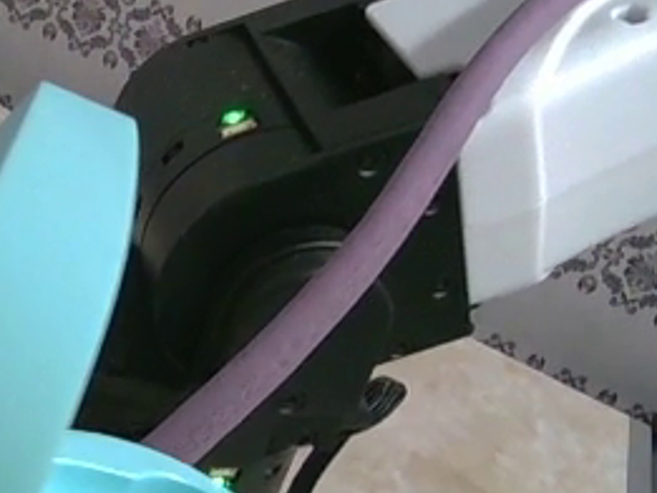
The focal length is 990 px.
depth at point (353, 464)	0.579 m
depth at point (212, 187)	0.191 m
depth at point (295, 114)	0.201 m
depth at point (524, 91)	0.199 m
depth at point (517, 199)	0.209 m
